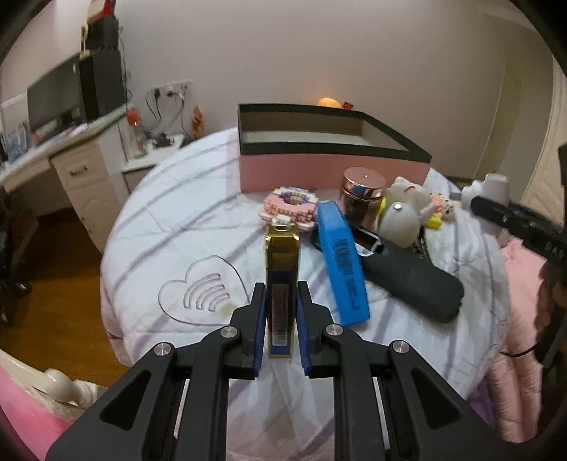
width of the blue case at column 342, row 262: 2.5 cm
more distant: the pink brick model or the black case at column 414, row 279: The pink brick model
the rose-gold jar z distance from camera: 19.0 cm
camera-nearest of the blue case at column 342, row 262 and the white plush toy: The blue case
